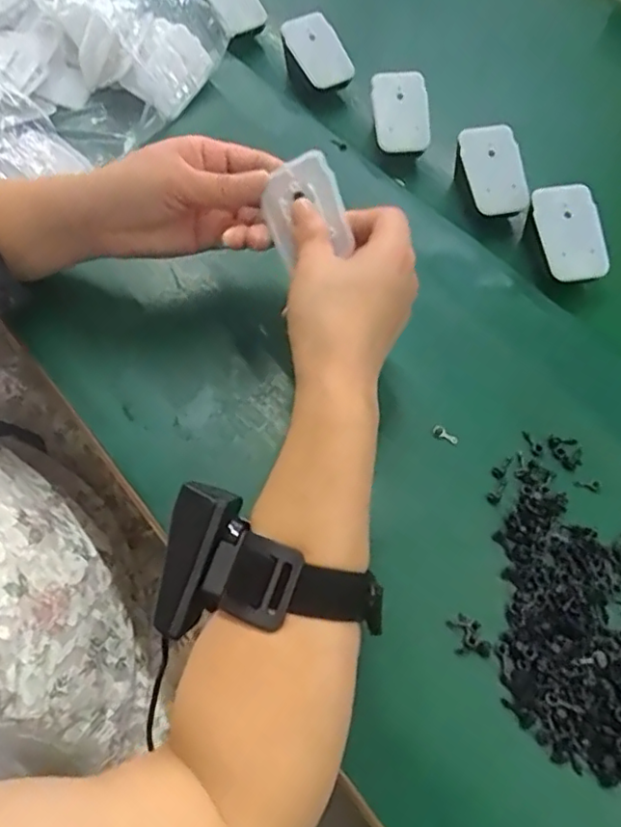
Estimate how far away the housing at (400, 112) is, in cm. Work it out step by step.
Endpoints: (400, 72), (400, 154)
Real size ≈ 6.6 cm
Size in the image = 154 - 72 = 82 px
Focal length ≈ 600 px
Distance from the camera = focal length × real size / size in the image = 600 × 6.6 / 82 = 48.3 cm
